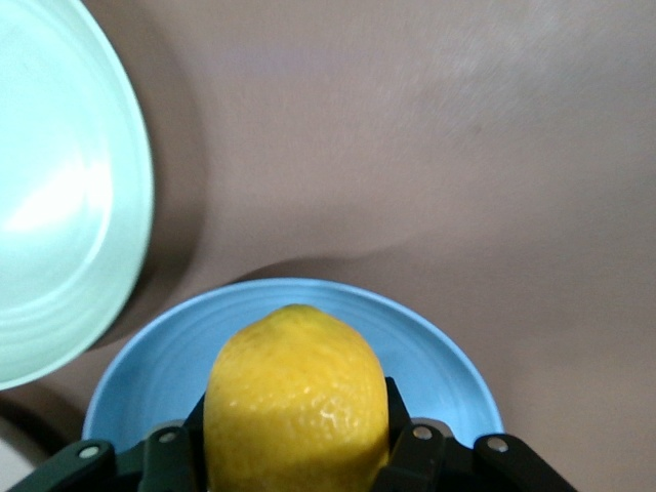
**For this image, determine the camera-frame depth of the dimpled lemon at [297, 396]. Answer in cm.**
Looks like 11.1 centimetres.

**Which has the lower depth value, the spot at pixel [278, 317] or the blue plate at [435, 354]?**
The spot at pixel [278, 317] is nearer the lens.

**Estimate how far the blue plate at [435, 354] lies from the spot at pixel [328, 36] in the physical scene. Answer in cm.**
14.6 centimetres

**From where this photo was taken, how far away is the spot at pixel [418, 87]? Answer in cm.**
It's 17.0 centimetres away.

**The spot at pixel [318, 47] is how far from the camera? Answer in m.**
Its depth is about 0.168 metres.

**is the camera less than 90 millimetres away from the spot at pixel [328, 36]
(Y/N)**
N.

